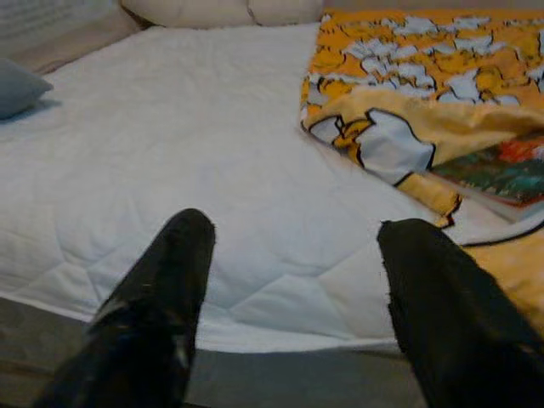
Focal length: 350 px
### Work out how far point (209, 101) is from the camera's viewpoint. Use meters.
0.733 m

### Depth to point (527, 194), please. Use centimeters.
35.3 cm

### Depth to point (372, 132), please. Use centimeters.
46.8 cm

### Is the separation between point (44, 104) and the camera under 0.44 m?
no

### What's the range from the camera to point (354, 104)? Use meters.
0.495 m

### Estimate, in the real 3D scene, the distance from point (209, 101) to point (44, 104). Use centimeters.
36.7 cm

